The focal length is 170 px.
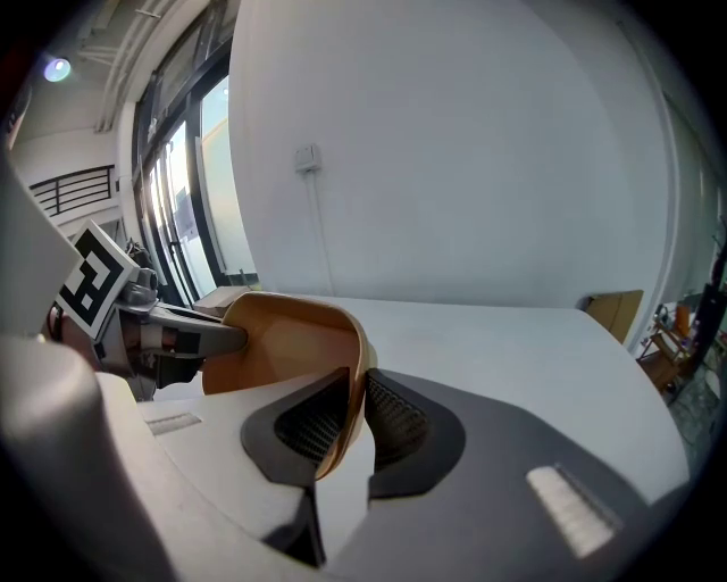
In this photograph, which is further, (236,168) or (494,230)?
(236,168)

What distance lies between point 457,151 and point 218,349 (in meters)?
0.639

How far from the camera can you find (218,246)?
120.2 centimetres

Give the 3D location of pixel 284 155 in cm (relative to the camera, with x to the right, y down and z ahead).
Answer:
(-27.0, -46.2, 48.2)

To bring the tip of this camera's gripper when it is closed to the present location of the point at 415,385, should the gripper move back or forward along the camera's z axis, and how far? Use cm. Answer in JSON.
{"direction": "back", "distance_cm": 2.9}

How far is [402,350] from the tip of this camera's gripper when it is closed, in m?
0.265

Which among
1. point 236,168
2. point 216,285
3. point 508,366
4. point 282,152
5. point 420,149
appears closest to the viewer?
point 508,366

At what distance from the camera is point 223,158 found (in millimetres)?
851

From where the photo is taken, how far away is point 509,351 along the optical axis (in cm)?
27.4

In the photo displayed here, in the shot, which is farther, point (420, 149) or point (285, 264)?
point (285, 264)

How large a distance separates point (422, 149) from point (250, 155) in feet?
2.055

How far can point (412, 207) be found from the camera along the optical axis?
46.8cm

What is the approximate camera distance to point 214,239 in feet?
3.817

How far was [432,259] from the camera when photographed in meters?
0.515

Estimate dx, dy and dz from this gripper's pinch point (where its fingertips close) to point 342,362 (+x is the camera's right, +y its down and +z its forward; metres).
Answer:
(-0.009, 0.008, 0.027)

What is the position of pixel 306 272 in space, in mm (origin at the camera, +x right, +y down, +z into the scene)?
(-221, -61, 658)

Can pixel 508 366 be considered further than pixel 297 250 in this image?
No

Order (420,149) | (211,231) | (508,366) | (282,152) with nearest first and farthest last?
(508,366) → (420,149) → (282,152) → (211,231)

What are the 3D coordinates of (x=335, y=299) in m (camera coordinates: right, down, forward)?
(-0.093, 0.042, 0.599)

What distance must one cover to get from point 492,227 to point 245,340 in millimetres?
620

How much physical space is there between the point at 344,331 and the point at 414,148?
52.4cm

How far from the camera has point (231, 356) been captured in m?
0.150

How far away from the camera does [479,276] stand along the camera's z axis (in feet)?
1.608

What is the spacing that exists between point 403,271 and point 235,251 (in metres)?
1.303

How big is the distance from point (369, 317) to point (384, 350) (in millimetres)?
132

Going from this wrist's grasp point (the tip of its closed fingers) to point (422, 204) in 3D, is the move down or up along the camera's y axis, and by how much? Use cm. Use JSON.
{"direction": "up", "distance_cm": 29.6}

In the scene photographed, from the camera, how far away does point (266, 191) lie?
0.555 meters
